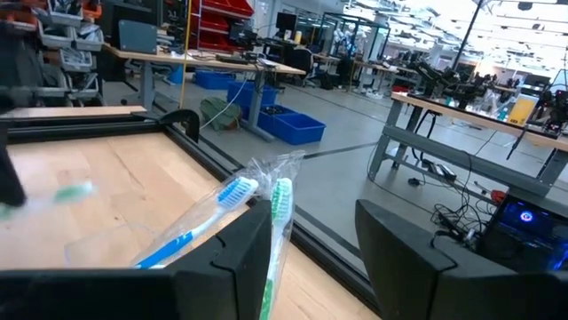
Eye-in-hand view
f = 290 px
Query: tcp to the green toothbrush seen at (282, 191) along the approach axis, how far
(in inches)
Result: Roughly 2.7 inches
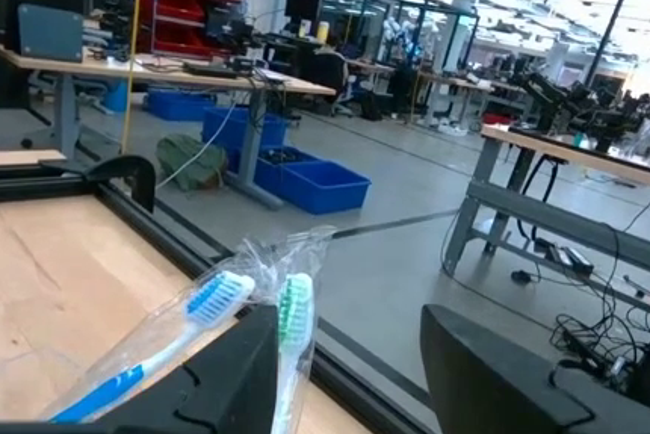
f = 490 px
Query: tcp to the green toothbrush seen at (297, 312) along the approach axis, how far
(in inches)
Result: Roughly 2.6 inches
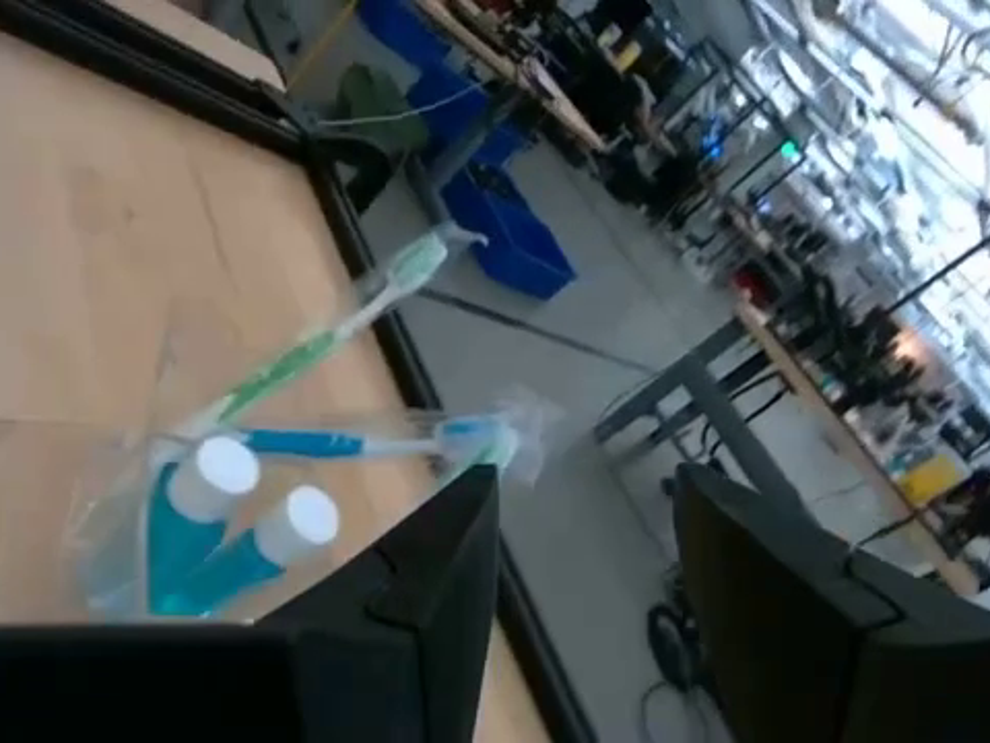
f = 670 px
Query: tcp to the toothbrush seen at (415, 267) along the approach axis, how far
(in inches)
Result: Roughly 7.8 inches
